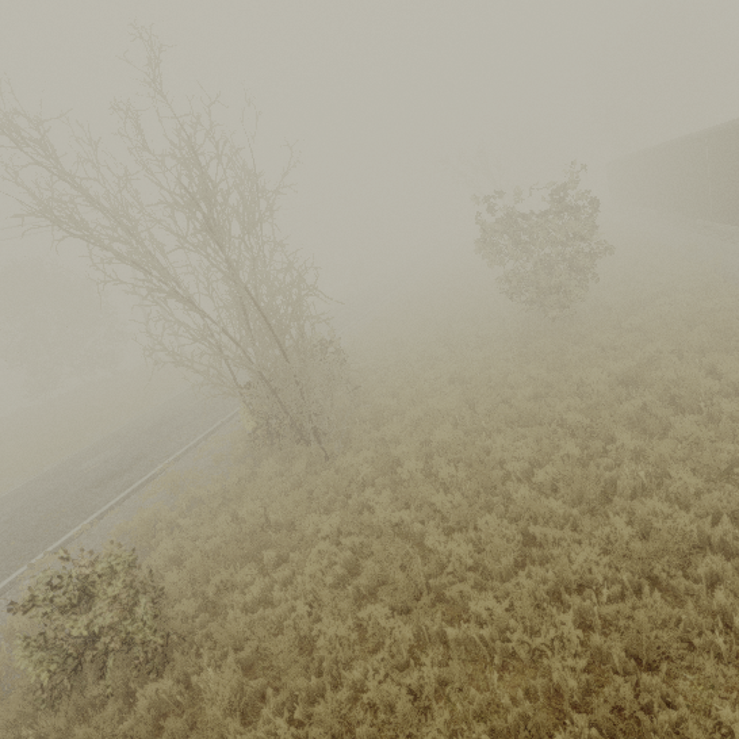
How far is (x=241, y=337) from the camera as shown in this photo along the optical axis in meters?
12.8

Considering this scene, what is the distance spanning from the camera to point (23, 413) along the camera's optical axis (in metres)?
33.2

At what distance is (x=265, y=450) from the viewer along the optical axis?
13506 millimetres

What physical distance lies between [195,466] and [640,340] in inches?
580

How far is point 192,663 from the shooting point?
6962 millimetres

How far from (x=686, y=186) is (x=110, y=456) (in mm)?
29220

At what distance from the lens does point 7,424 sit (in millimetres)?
30755

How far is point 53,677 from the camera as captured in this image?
7320 mm

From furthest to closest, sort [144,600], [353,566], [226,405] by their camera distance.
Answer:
[226,405]
[353,566]
[144,600]

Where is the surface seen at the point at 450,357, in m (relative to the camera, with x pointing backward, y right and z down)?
(-16.89, 3.17, -0.46)

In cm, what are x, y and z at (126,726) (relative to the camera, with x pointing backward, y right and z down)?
(-635, -340, 499)

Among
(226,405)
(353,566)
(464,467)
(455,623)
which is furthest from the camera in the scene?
(226,405)

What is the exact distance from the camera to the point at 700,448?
781cm

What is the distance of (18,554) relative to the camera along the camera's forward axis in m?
11.9

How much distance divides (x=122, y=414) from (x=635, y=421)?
24680mm

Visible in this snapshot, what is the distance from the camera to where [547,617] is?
5.60m

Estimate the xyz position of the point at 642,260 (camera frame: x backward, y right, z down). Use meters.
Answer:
(-21.91, 14.18, -5.67)

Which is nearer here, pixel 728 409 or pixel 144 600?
pixel 144 600

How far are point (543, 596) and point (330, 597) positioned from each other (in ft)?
10.7

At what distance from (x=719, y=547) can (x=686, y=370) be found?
17.3 ft

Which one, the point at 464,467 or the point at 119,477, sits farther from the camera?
the point at 119,477

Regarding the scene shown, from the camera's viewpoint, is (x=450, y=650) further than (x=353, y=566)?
No
